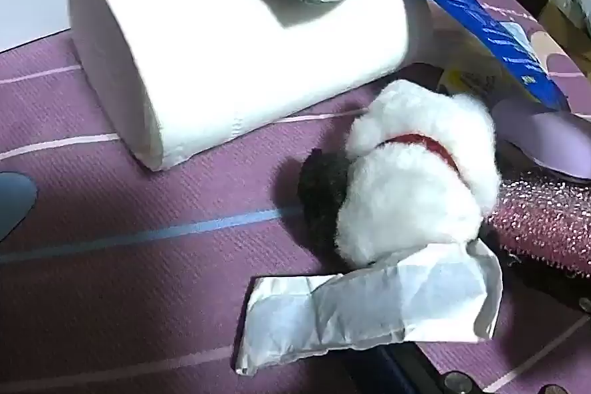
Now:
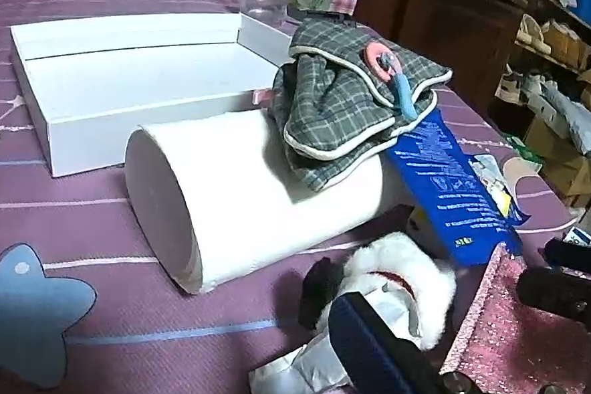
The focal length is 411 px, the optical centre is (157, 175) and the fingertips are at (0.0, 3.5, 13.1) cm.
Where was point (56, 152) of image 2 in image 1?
out of view
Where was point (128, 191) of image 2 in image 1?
[78, 55]
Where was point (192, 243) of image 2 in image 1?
[144, 101]
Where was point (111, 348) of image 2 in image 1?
[54, 262]
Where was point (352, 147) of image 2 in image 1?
out of view
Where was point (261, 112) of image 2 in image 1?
out of view
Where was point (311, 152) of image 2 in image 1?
out of view
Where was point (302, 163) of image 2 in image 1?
out of view
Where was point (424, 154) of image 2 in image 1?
out of view
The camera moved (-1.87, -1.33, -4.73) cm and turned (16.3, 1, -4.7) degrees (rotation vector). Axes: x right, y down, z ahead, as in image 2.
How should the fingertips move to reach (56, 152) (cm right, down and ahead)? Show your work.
In image 1: out of view, so can't triangulate
Depth by eye ~ 23.3 cm
Right of the camera ~ -5.9 cm
Down from the camera ~ -1.4 cm
Offset = (right, down, depth) - fingertips = (-5.9, -1.4, 23.3) - (0.0, 3.5, 13.1) = (-5.9, -4.9, 10.2) cm
Between the fingers? no
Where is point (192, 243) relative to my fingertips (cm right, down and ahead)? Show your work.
In image 1: (144, 101)
Lens distortion: small
Without the rotation = (144, 101) rotated by (-16.3, -1, 4.7) degrees = (138, 218)
Parallax in x = 138 - 192 = -54 px
Pixels from centre = 138 - 157 = -19 px
Depth = (focal length * move right - pixels from centre * move ahead) / parallax = (411 * (-1.87) - (-19) * (-4.73)) / (-54) = (-768.57 - 89.87) / (-54) = -858.44 / (-54) = 15.9 cm
Right of the camera = (x - centre x) * depth / focal length = (192 - 157) * 15.9 / 411 = 1.4 cm
Down from the camera = (y - centre y) * depth / focal length = (243 - 175) * 15.9 / 411 = 2.6 cm
Offset = (right, down, depth) - fingertips = (1.4, 2.6, 15.9) - (0.0, 3.5, 13.1) = (1.4, -0.9, 2.8) cm
Between the fingers? no
